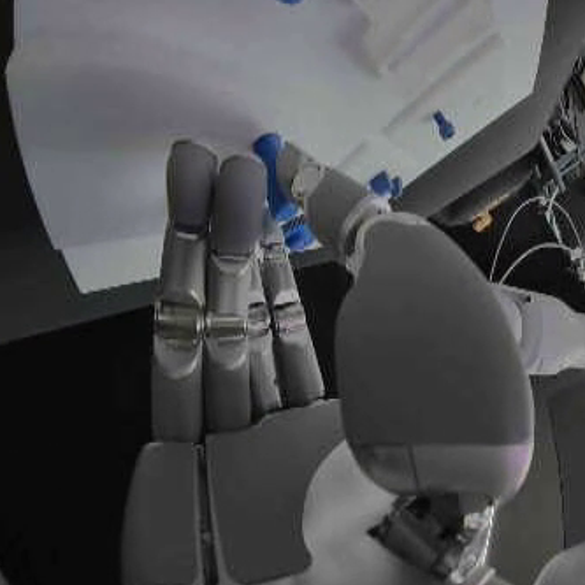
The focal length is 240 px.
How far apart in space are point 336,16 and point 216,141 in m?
0.083

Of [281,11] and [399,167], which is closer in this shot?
[281,11]

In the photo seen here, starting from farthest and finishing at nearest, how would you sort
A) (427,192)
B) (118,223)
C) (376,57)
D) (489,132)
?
(427,192)
(489,132)
(118,223)
(376,57)

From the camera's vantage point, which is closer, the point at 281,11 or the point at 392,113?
the point at 281,11

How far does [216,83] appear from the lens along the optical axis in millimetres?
90

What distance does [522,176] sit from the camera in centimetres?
84.3

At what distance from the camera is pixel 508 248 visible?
1867mm

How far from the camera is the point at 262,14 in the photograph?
0.223ft

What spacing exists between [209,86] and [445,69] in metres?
0.154

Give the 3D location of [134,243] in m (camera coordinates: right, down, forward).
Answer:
(-0.132, -0.029, 0.171)

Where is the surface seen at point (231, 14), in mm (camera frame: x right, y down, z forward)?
(-27, -84, 64)

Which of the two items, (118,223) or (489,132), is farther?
(489,132)

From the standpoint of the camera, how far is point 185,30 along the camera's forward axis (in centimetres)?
6.3

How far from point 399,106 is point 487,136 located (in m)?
0.235

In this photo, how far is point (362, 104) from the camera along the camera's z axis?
0.432ft

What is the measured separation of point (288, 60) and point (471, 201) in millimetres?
1426

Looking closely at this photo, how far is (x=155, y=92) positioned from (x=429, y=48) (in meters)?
0.152

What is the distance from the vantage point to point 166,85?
0.080 meters

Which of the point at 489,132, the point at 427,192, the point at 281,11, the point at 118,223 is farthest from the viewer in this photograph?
the point at 427,192

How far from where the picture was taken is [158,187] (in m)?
0.134

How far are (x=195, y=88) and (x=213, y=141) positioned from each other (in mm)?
33

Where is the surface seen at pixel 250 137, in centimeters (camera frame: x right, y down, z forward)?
(-2.7, -7.4, 13.0)

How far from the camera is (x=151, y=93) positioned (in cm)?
8.0
